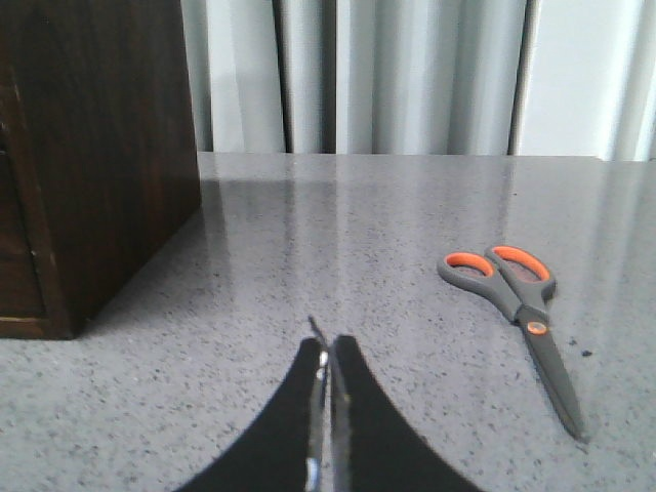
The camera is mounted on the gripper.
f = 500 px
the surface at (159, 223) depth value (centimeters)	42
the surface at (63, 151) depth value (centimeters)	29
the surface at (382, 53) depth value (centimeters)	72
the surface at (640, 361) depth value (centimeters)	28
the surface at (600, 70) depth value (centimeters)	67
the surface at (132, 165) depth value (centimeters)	37
